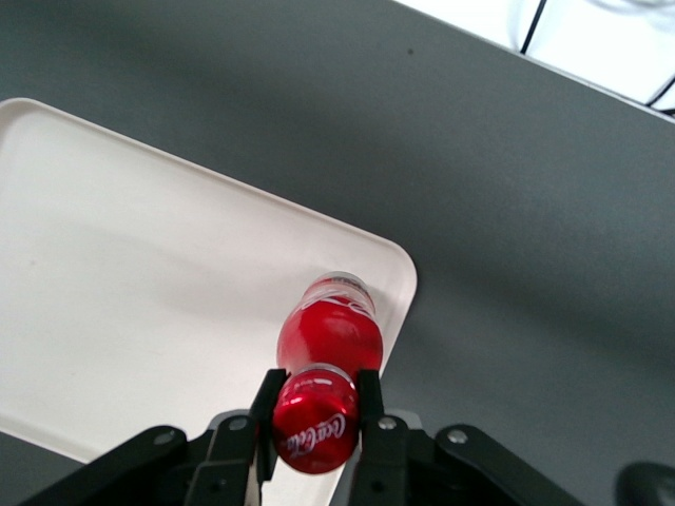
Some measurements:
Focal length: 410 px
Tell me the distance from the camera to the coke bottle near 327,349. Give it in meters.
0.158 meters
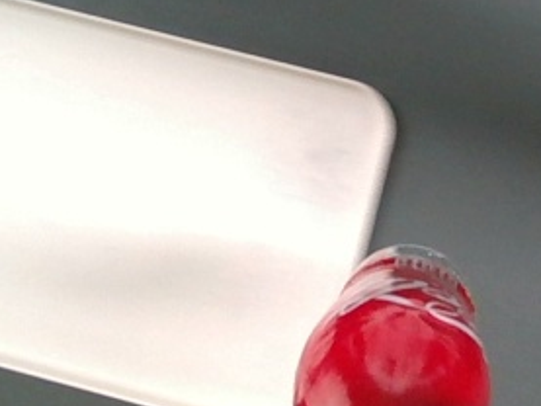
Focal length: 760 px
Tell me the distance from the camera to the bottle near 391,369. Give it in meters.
0.160 meters
